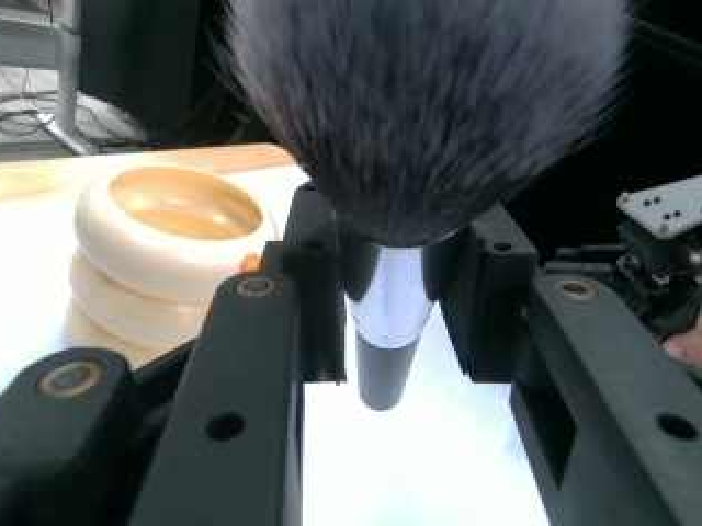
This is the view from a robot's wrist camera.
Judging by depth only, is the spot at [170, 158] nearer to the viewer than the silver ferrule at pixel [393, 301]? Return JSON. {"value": false}
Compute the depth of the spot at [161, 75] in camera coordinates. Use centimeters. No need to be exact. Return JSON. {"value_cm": 180}
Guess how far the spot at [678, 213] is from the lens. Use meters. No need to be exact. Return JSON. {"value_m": 0.31}
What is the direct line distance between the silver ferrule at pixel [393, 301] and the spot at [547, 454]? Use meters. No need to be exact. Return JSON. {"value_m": 0.04}
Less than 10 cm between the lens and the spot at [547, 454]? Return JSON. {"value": true}
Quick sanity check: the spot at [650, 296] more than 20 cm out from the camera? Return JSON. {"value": true}
